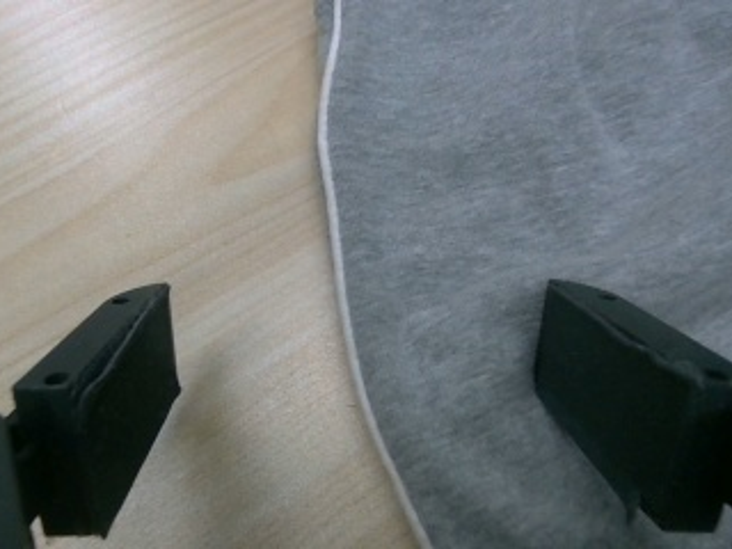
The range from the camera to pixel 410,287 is 11 cm.
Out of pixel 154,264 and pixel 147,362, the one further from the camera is pixel 154,264.
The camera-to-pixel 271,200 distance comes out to 13 cm.
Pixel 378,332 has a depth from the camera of 10 cm.
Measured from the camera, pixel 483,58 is 15 cm away.
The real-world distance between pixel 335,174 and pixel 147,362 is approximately 8 cm.
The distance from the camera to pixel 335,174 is 13 cm.
